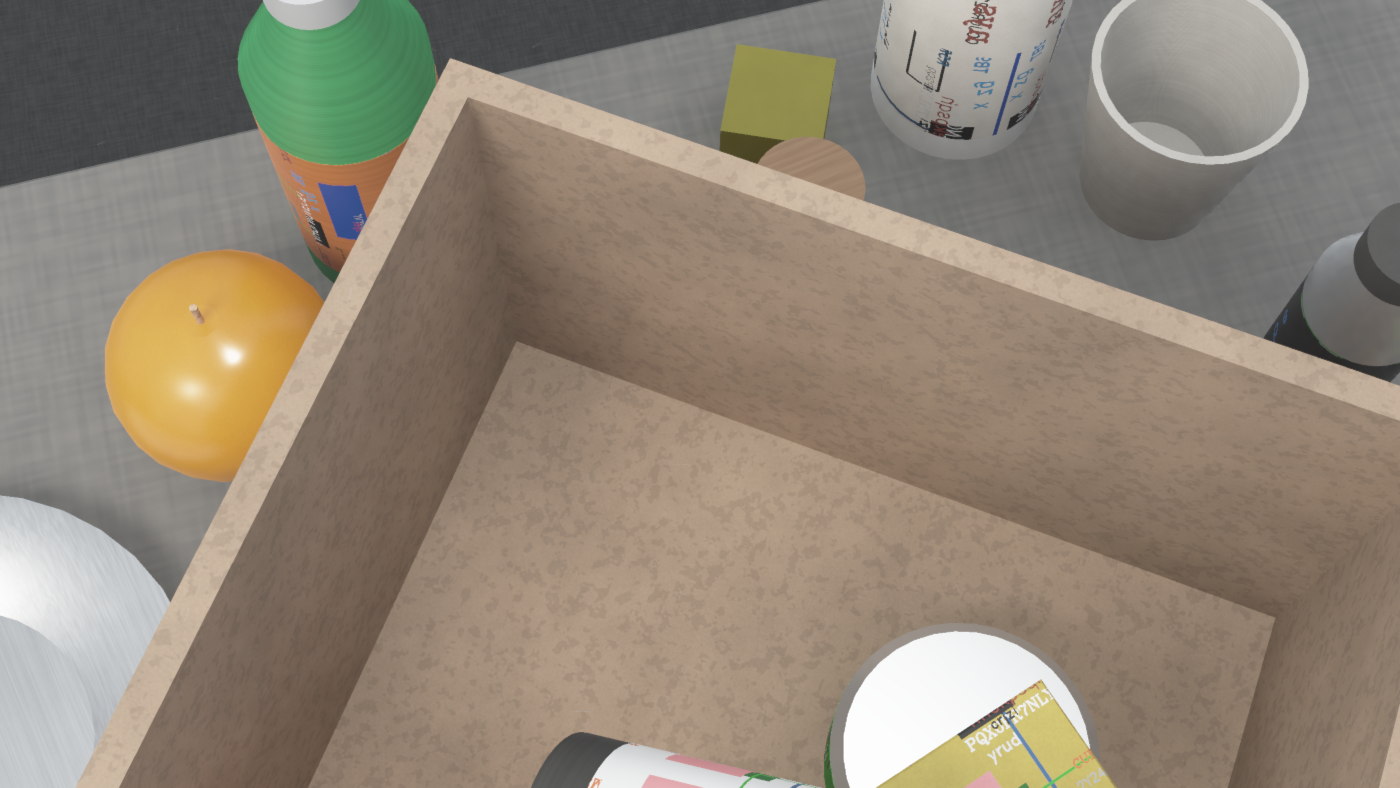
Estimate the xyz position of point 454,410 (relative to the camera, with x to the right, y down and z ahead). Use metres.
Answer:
(-0.082, 0.005, 0.626)

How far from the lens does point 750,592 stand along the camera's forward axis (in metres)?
0.641

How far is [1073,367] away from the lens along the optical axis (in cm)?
52.9

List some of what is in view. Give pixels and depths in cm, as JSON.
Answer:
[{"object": "cup", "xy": [1184, 105], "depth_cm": 69.8}]

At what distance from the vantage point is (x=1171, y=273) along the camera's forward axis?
692 mm

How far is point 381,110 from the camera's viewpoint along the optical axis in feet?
1.897

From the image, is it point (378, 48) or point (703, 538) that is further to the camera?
point (703, 538)

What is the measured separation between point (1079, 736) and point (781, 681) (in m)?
0.139

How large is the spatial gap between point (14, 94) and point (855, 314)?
1352mm

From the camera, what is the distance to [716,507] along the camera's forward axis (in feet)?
2.140

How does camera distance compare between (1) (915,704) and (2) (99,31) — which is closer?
(1) (915,704)

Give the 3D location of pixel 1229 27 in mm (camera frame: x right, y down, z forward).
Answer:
(186, -128, 659)

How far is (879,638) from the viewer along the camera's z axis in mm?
635

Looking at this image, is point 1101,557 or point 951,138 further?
point 951,138

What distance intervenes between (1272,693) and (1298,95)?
19.9 cm

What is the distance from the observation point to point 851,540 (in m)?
0.648

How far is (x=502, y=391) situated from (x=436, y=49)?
1.115m

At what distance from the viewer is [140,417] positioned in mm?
607
